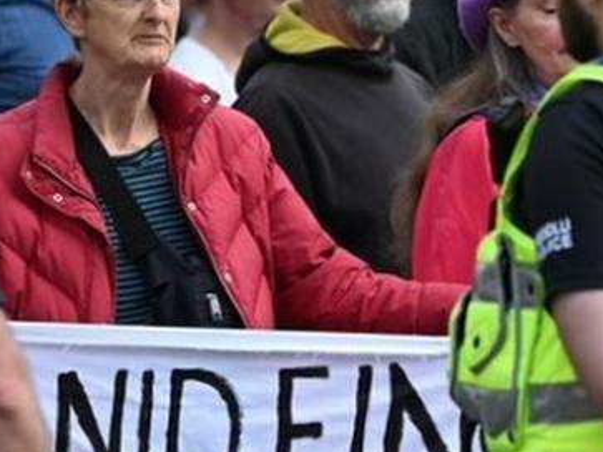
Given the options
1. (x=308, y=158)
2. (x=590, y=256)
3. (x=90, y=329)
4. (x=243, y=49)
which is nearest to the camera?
(x=590, y=256)

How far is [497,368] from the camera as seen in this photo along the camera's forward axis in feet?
32.1

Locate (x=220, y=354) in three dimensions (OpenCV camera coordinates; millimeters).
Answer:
(-159, 252, 13008)

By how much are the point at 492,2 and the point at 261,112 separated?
5.12 feet

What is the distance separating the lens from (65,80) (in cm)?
1327

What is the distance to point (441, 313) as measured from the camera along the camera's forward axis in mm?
13137

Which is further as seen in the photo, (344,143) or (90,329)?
(344,143)

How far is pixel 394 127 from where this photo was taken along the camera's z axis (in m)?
15.4

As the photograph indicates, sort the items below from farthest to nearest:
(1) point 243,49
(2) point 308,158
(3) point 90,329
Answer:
(1) point 243,49 > (2) point 308,158 > (3) point 90,329

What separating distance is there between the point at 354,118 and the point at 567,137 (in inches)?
228

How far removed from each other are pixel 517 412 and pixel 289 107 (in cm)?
552

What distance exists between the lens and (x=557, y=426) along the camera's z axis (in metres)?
9.62

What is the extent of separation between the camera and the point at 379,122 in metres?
15.4

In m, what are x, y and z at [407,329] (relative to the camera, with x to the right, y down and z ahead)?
(0.21, 0.21, 13.31)

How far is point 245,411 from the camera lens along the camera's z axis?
1318cm

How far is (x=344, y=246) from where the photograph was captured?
15104 millimetres

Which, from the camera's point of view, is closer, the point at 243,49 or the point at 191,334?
the point at 191,334

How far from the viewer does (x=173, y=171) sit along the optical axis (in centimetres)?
1307

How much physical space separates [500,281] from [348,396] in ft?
11.5

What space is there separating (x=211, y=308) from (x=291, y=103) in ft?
7.35

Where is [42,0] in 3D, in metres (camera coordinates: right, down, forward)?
(-0.69, -0.60, 17.73)

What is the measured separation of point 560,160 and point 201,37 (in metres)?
8.90

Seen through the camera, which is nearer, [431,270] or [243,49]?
[431,270]
